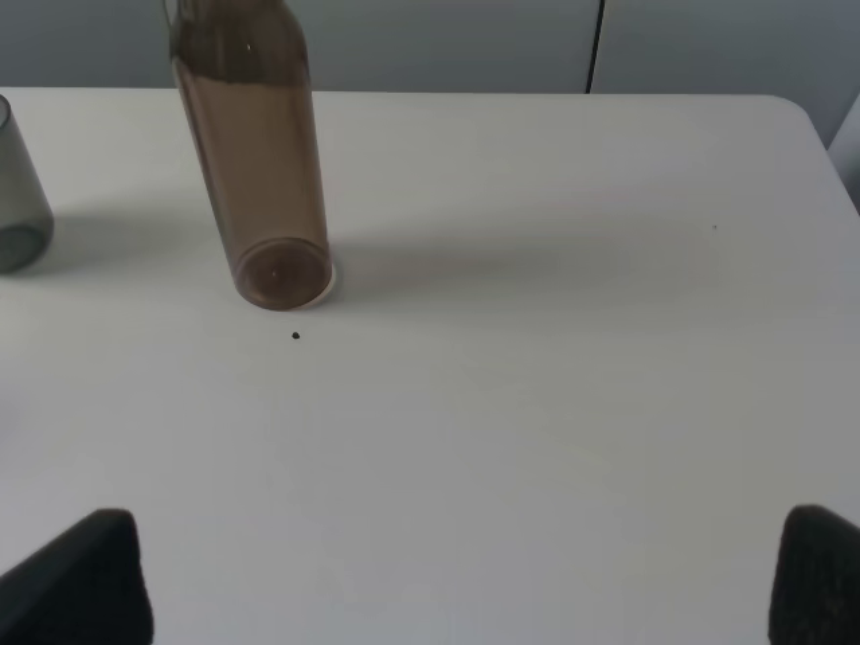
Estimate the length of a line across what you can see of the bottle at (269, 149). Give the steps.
Physical size ~ 5.9 cm
Edges: (199, 159), (316, 144)
Size in the image = sqrt((316 - 199)**2 + (159 - 144)**2) = 118 px
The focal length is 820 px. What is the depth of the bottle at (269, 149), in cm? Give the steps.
Distance from the camera = focal length * physical size / size in the image = 820 * 5.9 / 118 = 41.0 cm
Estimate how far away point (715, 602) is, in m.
0.391
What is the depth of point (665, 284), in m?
0.527
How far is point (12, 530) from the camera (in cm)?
40.0
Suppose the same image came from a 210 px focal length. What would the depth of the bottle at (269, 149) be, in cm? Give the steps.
Distance from the camera = focal length * physical size / size in the image = 210 * 5.9 / 118 = 10.5 cm
